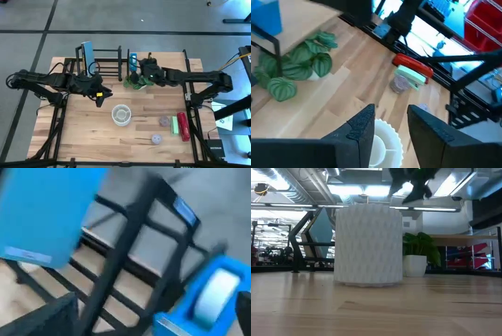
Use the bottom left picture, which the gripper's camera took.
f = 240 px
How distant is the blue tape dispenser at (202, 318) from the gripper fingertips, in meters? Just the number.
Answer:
0.109
